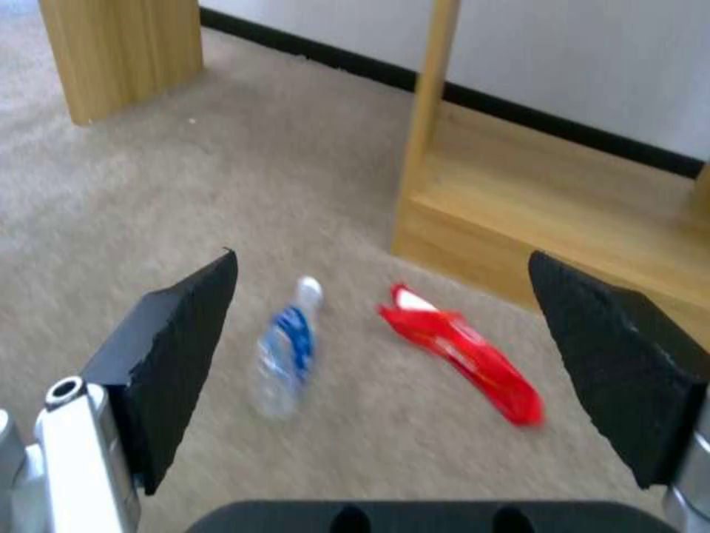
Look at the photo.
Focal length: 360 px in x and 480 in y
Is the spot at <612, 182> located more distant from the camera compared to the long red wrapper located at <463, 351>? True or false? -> True
